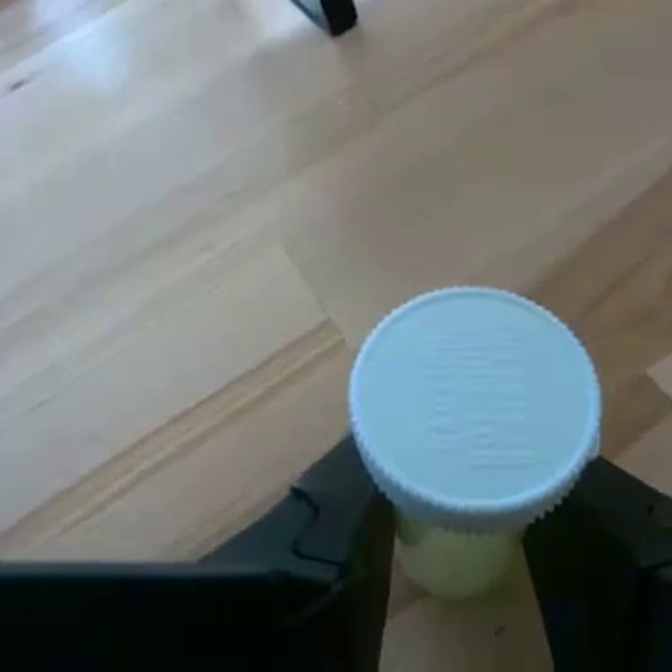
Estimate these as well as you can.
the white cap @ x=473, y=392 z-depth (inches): 3
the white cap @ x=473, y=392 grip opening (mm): 28
